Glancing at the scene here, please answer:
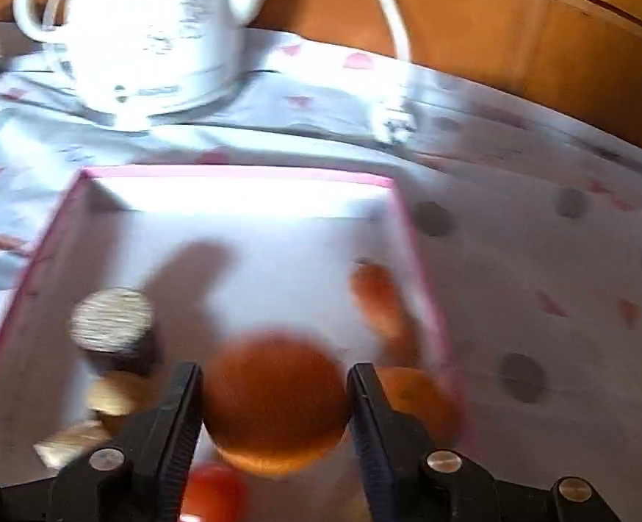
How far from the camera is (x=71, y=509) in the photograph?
5.7 cm

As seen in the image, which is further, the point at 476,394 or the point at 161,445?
the point at 476,394

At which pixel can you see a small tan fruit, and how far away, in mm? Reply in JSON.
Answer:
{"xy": [115, 393], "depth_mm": 147}

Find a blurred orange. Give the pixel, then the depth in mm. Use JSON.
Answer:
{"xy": [275, 415], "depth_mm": 98}

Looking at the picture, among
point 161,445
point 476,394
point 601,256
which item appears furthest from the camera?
point 601,256

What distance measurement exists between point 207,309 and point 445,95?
0.33 metres

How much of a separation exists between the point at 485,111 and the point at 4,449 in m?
0.47

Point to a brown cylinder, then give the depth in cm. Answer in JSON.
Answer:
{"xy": [115, 331], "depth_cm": 16.4}

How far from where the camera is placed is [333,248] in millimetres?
251

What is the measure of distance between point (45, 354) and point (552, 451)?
240mm

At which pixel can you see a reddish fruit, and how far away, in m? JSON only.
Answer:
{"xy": [376, 298], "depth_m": 0.213}

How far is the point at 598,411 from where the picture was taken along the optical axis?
0.20 metres

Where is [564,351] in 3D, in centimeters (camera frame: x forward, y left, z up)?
(22.8, -14.0, -5.1)

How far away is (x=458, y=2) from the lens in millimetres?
384

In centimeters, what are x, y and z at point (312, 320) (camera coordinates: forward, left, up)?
(21.5, 0.4, -2.9)

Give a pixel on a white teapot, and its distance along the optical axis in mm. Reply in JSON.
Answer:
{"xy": [145, 15], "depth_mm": 275}

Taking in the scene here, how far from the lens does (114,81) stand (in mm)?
306

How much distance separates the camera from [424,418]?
0.500ft

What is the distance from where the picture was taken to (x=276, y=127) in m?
0.35

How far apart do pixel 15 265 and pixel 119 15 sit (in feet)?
0.64

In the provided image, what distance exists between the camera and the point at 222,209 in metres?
0.26

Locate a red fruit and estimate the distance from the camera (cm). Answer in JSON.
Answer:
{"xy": [212, 500], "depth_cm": 12.8}

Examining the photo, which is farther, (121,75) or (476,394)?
(121,75)
